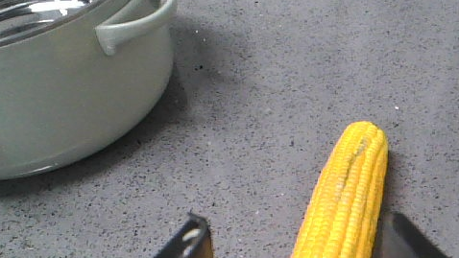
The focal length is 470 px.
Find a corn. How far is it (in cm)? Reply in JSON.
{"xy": [341, 215], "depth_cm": 29.8}
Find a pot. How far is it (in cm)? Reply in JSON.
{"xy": [70, 82], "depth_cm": 33.3}
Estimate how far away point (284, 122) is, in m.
0.43
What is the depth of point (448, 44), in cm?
51.0
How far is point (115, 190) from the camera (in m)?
0.38
